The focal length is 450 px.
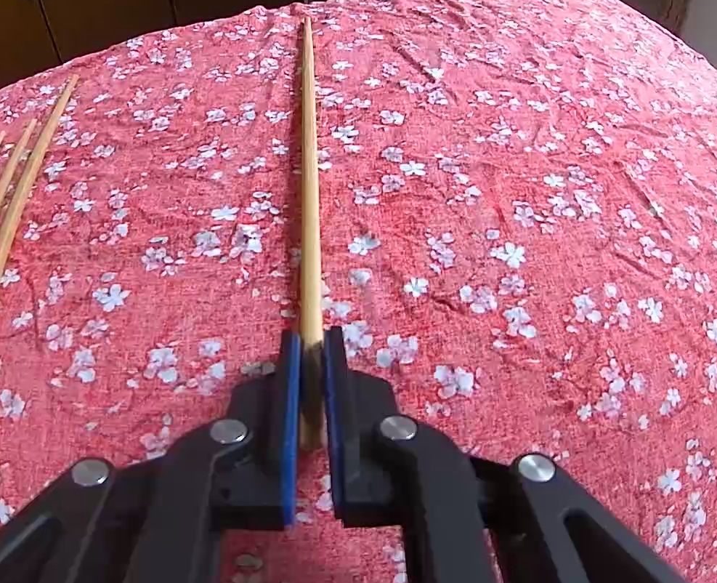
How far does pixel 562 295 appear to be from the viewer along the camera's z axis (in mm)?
142

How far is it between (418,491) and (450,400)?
0.184 feet

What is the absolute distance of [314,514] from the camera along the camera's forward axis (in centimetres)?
10.3

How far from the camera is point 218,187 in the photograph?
0.164 m

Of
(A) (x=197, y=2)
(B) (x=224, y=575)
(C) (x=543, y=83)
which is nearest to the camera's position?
(B) (x=224, y=575)

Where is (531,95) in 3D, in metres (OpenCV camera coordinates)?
(0.097, -0.103, 0.214)

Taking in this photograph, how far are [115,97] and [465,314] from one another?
206mm

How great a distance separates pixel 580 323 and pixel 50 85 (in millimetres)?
304

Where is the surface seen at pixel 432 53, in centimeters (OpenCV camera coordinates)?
(4.7, -13.7, 23.3)

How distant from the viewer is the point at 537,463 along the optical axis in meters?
0.074

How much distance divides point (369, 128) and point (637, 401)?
15.3 cm

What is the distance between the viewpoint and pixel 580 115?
0.684 feet

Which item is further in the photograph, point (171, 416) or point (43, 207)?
point (43, 207)

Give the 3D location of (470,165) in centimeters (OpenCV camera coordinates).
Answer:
(4.8, -5.1, 17.8)

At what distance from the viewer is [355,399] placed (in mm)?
95

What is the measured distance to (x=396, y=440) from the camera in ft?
0.262

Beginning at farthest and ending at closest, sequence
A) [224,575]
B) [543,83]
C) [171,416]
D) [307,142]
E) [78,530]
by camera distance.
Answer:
[543,83] → [307,142] → [171,416] → [224,575] → [78,530]

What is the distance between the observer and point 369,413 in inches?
3.60

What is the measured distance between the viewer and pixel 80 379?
11.6cm

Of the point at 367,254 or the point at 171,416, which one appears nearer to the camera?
the point at 171,416

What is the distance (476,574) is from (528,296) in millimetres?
105
